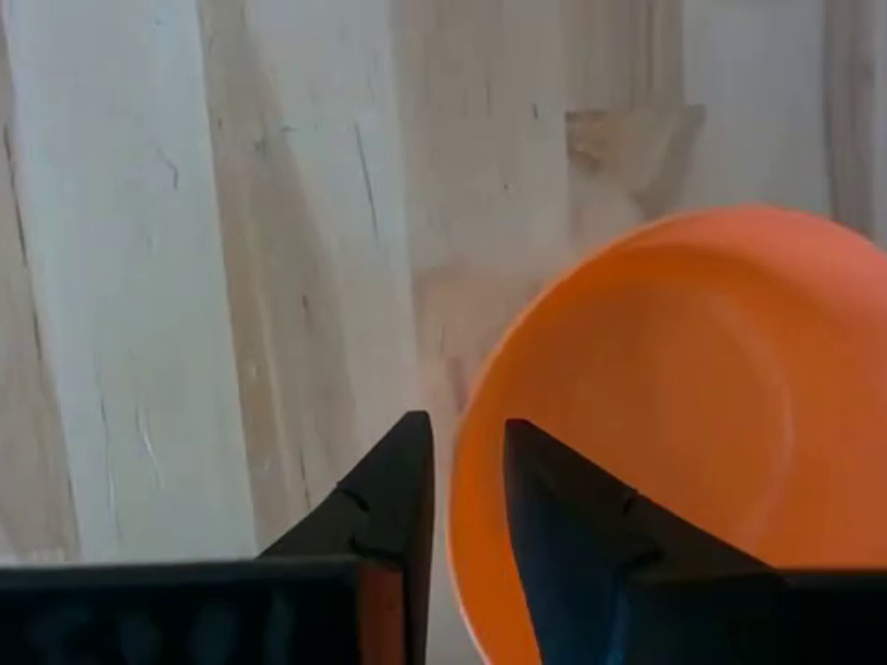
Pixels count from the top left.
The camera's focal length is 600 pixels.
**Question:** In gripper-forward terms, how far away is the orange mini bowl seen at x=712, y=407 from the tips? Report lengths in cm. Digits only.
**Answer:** 4.9

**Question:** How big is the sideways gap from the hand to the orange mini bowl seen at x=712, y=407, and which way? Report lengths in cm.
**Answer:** 6.9 right

